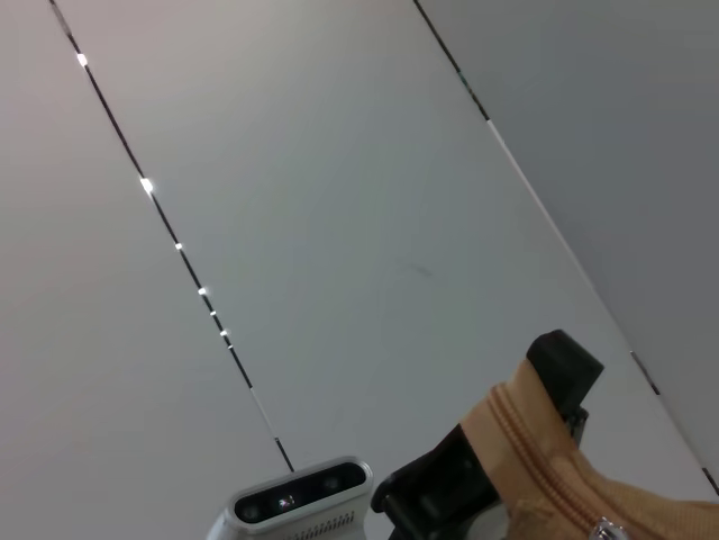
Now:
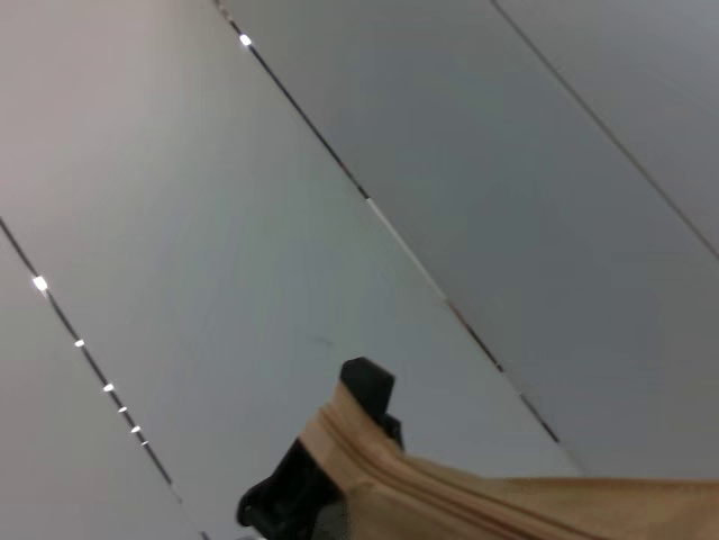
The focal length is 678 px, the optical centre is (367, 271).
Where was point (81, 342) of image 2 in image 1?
[179, 245]
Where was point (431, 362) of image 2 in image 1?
[536, 307]
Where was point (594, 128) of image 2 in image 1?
out of view
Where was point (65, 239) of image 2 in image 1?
[171, 139]
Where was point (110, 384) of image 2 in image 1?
[203, 288]
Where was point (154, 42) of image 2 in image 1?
out of view
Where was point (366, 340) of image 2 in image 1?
[468, 276]
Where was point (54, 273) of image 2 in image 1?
[158, 173]
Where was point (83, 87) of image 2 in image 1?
out of view
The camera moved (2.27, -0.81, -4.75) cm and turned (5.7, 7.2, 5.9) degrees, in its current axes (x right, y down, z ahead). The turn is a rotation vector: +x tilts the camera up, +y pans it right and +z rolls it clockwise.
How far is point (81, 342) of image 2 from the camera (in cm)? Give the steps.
Same point in image 1: (179, 245)
Lens distortion: small
Without the rotation = (179, 245) rotated by (-5.7, -7.2, -5.9) degrees = (85, 338)
Disparity in x = 85 - 81 = 4 px, too small to triangulate
Depth ≈ 78.1 cm
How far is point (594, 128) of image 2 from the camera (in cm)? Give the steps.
Same point in image 1: out of view, so can't triangulate
Depth ≈ 57.0 cm
